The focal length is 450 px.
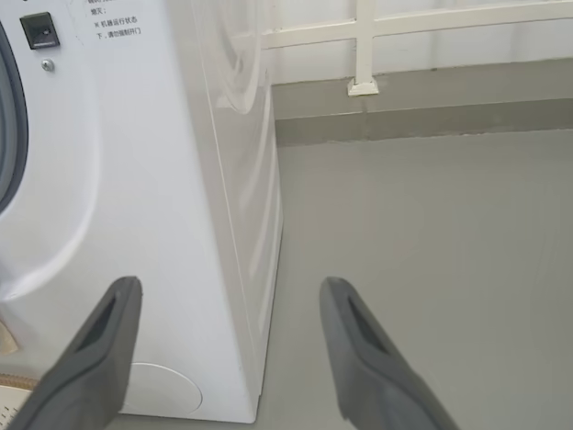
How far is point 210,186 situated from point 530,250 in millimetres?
583

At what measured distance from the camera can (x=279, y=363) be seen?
1.927 ft

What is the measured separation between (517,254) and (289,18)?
69.0 centimetres

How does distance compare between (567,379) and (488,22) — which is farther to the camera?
(488,22)

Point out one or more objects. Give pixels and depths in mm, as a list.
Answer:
- white railing (502, 7): 986 mm

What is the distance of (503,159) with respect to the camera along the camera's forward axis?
95.4 cm

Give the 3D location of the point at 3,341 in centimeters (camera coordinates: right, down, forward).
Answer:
(-29.3, 13.2, 43.2)

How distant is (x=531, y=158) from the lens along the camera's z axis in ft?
3.113

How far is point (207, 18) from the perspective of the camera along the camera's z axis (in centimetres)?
32.0

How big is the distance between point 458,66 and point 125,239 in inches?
43.11

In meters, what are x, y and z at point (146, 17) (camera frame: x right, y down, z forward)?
(-0.079, -0.111, 0.248)

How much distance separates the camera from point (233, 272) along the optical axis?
39.0 centimetres

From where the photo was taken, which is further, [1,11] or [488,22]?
[488,22]

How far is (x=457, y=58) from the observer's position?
1.198 m

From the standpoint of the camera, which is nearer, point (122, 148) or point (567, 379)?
point (122, 148)

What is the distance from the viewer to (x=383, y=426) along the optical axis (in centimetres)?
7.6

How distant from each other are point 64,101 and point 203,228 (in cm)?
13.3

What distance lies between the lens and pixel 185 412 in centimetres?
49.3
